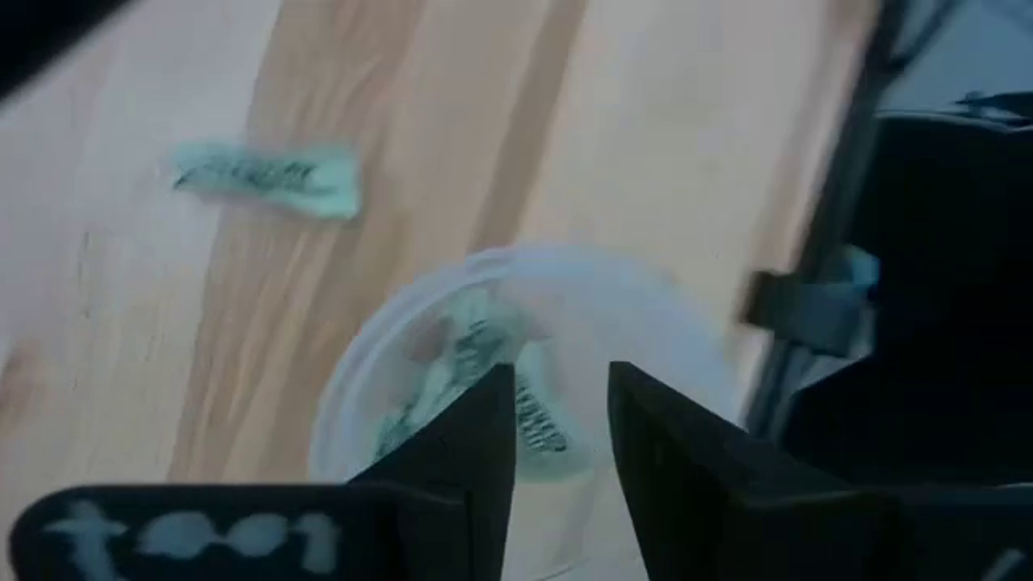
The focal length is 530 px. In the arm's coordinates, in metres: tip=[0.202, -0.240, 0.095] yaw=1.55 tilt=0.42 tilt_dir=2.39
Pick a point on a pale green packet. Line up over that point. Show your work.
Pale green packet: pixel (307, 179)
Where the gripper would land: (473, 336)
Gap right in the picture ~ -0.060 m
Gap up in the picture ~ 0.059 m
Picture right, in the arm's axes = (cos(yaw), sin(yaw)) = (cos(1.55), sin(1.55)) = (0.021, 1.000)
Picture up, in the arm's axes = (-sin(yaw), cos(yaw)) = (-1.000, 0.021)
Move = gap right * picture right + gap up * picture up = -0.060 * (0.021, 1.000) + 0.059 * (-1.000, 0.021) = (-0.060, -0.059) m
Target = tip + move = (0.202, -0.240) + (-0.060, -0.059) = (0.142, -0.299) m
Distance to move = sqrt((-0.060)**2 + (-0.059)**2) = 0.084 m
Lined up to begin with (within 0.02 m)? 0.084 >= 0.02, so no
